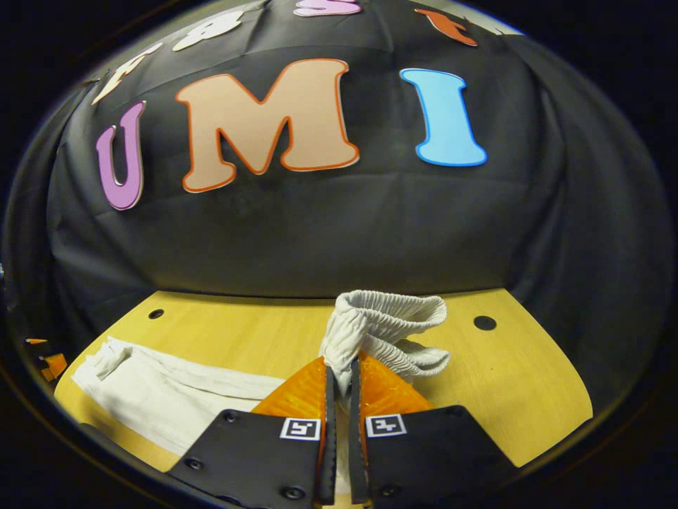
Depth-wise, which is further back, the point at 451,252 or the point at 298,351? Reply in plain English. The farther one is the point at 451,252.
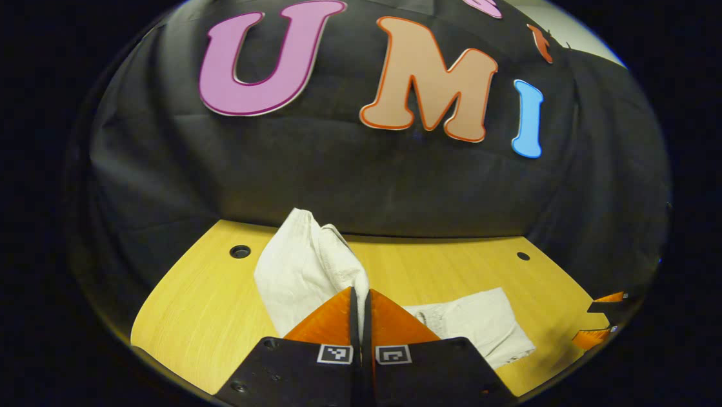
Depth-wise, which is further back, the point at 245,84 or the point at 448,161? Reply in plain English. The farther one is the point at 448,161.
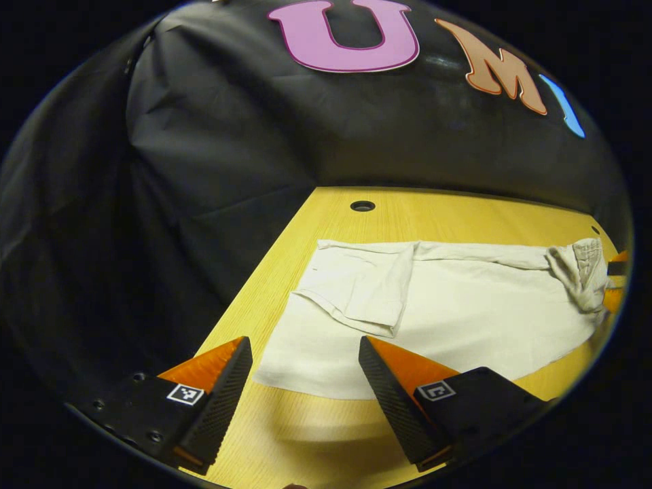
Depth-wise, which is further back, the cream trousers at 469,312 or the point at 202,257? Reply in plain English. The farther one is the point at 202,257.
